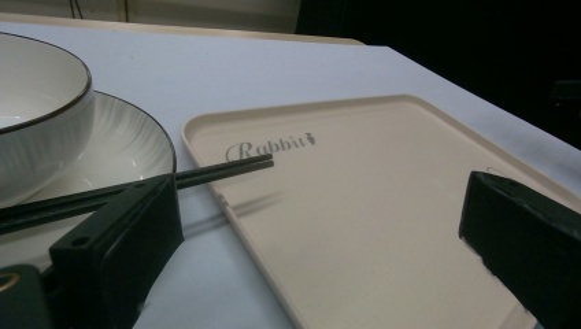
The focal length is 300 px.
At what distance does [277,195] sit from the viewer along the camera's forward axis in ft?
0.75

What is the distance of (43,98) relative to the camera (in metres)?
0.17

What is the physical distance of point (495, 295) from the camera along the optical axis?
0.688 ft

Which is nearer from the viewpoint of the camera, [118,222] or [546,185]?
[118,222]

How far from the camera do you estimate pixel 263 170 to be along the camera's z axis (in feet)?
0.81

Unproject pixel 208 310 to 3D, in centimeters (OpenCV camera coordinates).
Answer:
(-4.2, 7.6, 15.4)

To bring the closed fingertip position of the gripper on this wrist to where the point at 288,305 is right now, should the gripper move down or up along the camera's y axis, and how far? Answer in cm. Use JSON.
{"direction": "down", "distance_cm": 6.7}

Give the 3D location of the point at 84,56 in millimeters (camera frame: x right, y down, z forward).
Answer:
(-220, -115, 314)

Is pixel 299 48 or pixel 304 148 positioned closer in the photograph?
pixel 304 148

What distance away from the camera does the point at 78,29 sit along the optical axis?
35.8 cm

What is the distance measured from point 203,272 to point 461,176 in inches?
11.38

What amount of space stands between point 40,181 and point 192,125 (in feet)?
0.43

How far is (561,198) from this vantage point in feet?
1.11

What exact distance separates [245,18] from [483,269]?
1.82 metres

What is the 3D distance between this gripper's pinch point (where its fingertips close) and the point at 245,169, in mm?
87

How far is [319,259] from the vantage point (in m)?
0.19

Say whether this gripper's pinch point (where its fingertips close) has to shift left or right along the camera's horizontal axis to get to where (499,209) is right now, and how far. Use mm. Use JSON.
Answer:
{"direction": "right", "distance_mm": 44}

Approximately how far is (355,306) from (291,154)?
0.465 ft

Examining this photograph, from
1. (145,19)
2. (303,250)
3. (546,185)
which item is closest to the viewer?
(303,250)

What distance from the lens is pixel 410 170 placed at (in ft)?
1.01

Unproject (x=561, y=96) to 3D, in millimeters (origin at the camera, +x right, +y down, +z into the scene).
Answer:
(368, -93, 402)

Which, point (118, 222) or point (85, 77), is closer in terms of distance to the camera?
point (118, 222)

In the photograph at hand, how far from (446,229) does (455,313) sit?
7.7cm

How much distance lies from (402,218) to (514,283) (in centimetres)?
17.9

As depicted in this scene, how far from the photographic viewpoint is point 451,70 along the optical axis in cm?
96.5

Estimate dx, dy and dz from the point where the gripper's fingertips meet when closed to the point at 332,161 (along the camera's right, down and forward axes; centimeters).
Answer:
(3.0, -1.1, 16.9)

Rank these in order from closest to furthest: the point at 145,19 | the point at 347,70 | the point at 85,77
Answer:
1. the point at 85,77
2. the point at 347,70
3. the point at 145,19
